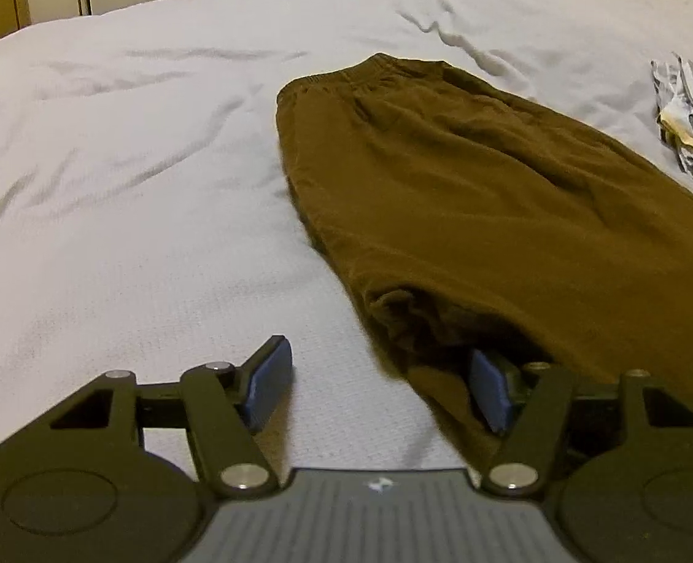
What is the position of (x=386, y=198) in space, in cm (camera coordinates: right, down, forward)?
(2.0, -4.2, 23.2)

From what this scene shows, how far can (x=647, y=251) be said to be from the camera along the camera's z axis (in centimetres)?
19.2

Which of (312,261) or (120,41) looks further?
(120,41)

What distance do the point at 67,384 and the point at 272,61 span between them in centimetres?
45.9

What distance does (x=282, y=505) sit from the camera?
6.0cm

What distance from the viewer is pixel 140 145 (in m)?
0.353

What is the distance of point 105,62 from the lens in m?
0.493

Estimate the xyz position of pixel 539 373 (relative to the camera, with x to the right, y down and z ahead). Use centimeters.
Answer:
(4.2, 2.1, 9.4)

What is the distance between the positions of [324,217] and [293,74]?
314mm

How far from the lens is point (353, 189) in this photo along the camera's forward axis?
244 mm

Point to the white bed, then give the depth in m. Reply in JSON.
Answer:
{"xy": [82, 150], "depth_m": 0.347}

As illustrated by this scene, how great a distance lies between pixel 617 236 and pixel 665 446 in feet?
0.572

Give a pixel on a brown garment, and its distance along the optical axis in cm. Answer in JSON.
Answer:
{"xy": [487, 187], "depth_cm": 24.4}

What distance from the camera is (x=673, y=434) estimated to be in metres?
0.062

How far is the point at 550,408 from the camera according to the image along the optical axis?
78mm

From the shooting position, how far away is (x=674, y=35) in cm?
57.2

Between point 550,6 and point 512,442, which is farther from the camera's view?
point 550,6

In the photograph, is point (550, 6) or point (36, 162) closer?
point (36, 162)

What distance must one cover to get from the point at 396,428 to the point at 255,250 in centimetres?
13.2
